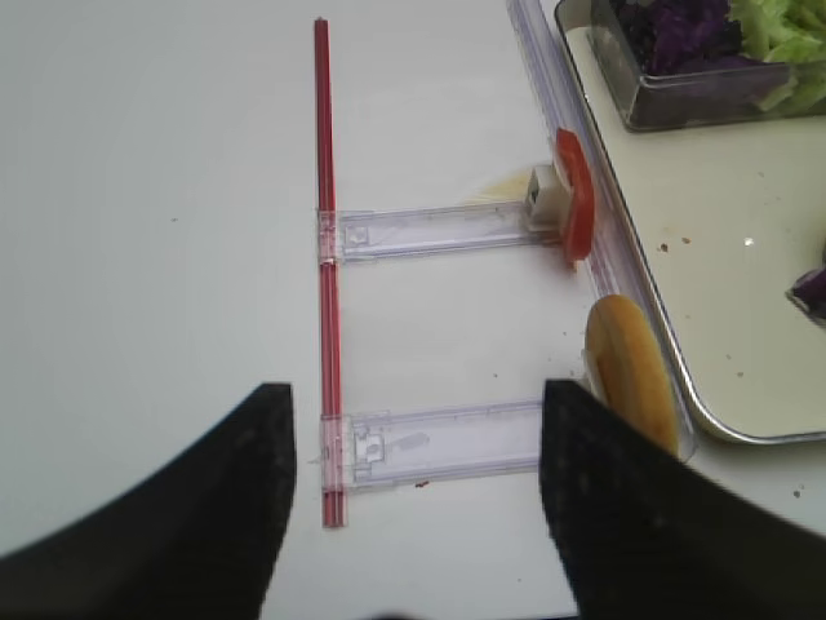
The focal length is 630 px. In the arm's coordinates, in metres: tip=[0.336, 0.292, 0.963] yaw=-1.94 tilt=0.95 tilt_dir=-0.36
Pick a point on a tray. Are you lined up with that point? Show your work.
Tray: pixel (723, 375)
Spot straight below the gripper: (420, 580)
Gap right in the picture ≈ 0.156 m
Gap up in the picture ≈ 0.094 m
Picture right, in the arm's axes = (cos(yaw), sin(yaw)) = (cos(-1.94), sin(-1.94)) = (-0.361, -0.933)
Picture up, in the arm's axes = (-sin(yaw), cos(yaw)) = (0.933, -0.361)
Move = gap right × picture right + gap up × picture up = 0.156 × (-0.361, -0.933) + 0.094 × (0.933, -0.361) = (0.031, -0.179) m
Target = tip + move = (0.336, 0.292) + (0.031, -0.179) = (0.367, 0.113) m
Length of the move = √(0.031² + (-0.179)²) = 0.182 m
Lined up (within 0.02 m)? 0.182 ≥ 0.02, so no
